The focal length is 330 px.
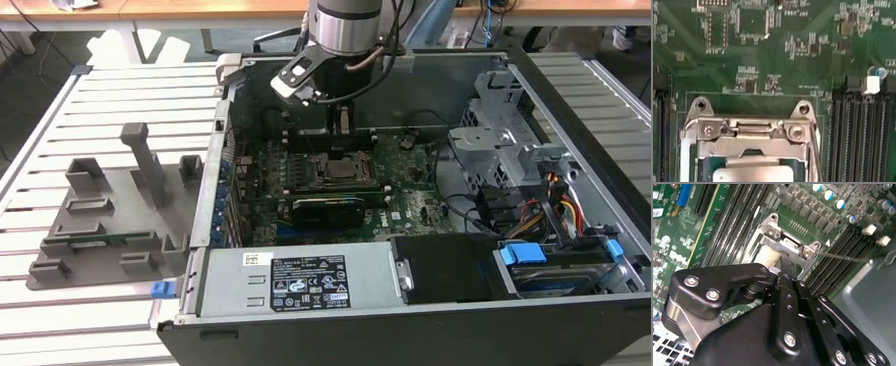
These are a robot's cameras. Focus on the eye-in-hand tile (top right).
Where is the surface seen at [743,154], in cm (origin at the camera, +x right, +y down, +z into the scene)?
(-1.7, 3.4, 17.4)

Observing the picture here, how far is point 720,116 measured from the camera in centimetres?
17.2

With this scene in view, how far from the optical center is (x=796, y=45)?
7.20 inches

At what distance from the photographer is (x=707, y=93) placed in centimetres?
17.4

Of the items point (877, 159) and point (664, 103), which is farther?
point (877, 159)

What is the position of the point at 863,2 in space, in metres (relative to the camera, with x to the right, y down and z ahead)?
(0.048, -0.048, 0.189)

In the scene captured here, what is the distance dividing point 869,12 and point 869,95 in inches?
1.86

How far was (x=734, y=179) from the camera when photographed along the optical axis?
0.17 meters

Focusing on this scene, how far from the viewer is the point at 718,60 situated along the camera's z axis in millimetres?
174

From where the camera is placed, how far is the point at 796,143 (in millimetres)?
179

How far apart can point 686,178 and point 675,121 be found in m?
0.03

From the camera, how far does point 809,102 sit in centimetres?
18.4

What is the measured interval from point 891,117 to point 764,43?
3.15 inches

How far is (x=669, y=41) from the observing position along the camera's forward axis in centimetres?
16.9

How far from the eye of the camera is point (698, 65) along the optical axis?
17.2cm

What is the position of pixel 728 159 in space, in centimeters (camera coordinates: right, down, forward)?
(-2.5, 3.6, 17.1)

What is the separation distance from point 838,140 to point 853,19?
0.07 metres

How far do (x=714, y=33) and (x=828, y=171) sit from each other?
0.325 ft

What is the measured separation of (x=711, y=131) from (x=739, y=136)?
0.01 meters
